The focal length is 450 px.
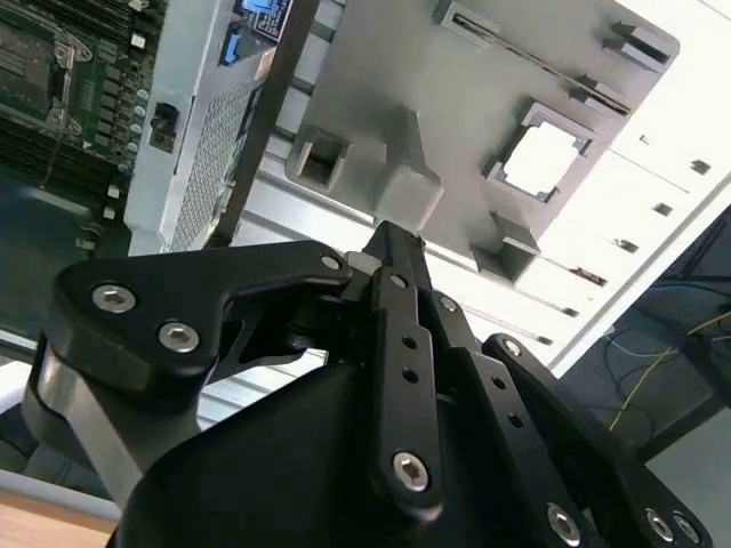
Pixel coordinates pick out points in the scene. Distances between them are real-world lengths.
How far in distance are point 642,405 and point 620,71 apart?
5.531ft

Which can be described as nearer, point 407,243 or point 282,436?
point 282,436

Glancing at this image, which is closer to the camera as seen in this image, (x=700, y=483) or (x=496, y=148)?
(x=496, y=148)

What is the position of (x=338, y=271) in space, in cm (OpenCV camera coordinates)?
(-0.6, 0.0, 11.0)

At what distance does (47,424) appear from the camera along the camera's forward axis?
7.9 cm

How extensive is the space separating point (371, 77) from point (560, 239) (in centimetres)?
20.7

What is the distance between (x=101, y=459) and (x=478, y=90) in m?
0.320

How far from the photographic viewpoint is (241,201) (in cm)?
35.7

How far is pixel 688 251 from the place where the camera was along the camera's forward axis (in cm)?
125.1

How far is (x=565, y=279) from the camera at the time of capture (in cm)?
40.6

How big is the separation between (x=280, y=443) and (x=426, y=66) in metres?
0.303

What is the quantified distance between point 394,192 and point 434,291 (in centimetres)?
9.7

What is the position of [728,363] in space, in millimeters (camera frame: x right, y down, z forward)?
(1213, 306, 1488)

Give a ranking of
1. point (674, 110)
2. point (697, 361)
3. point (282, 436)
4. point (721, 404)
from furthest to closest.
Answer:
point (721, 404) → point (697, 361) → point (674, 110) → point (282, 436)

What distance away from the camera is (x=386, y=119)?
33.2 cm

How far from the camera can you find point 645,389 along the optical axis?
1.584 metres

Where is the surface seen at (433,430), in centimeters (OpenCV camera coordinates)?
(1.1, 2.5, 7.2)

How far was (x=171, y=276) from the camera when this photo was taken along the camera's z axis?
0.082m

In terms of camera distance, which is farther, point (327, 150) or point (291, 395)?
point (327, 150)

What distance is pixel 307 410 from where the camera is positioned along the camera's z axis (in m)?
0.074

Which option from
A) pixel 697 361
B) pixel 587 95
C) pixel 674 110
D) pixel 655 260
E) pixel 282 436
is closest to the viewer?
pixel 282 436

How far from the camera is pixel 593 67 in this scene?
1.008 feet

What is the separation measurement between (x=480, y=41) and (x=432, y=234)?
0.151m
